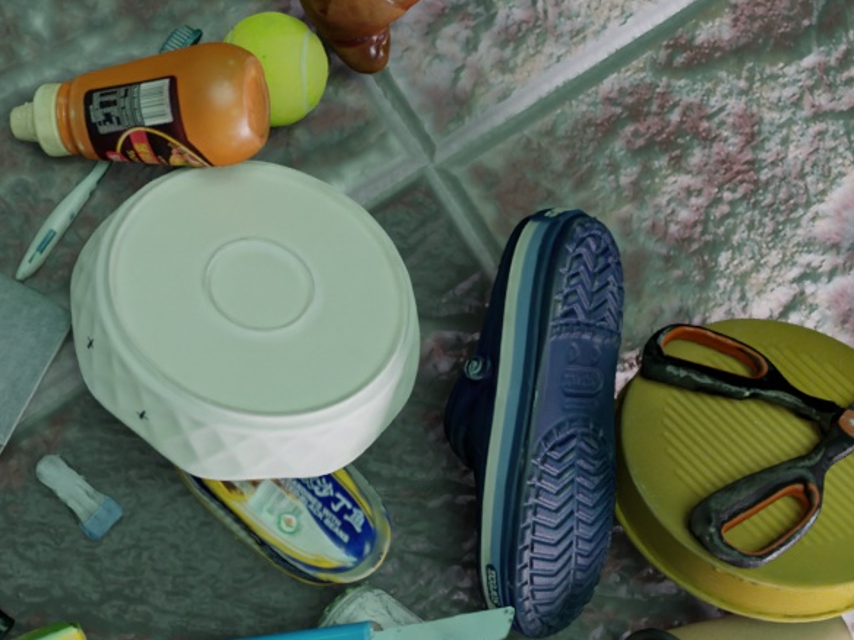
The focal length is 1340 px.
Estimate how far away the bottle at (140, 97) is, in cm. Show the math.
Opposite edges: (8, 121), (270, 101)
True size ≈ 14.8 cm
Apparent size = sqrt((270 - 8)^2 + (121 - 101)^2) = 263 px
Distance = focal length * true size / apparent size = 1340 * 14.8 / 263 = 75.4 cm
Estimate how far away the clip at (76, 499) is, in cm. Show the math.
Opposite edges: (41, 458), (112, 528)
True size ≈ 5.7 cm
Apparent size = sqrt((112 - 41)^2 + (528 - 458)^2) = 100 px
Distance = focal length * true size / apparent size = 1340 * 5.7 / 100 = 76.4 cm
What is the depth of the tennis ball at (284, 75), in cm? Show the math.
Opposite edges: (250, 15), (305, 116)
True size ≈ 6.8 cm
Apparent size = sqrt((305 - 250)^2 + (116 - 15)^2) = 115 px
Distance = focal length * true size / apparent size = 1340 * 6.8 / 115 = 79.2 cm
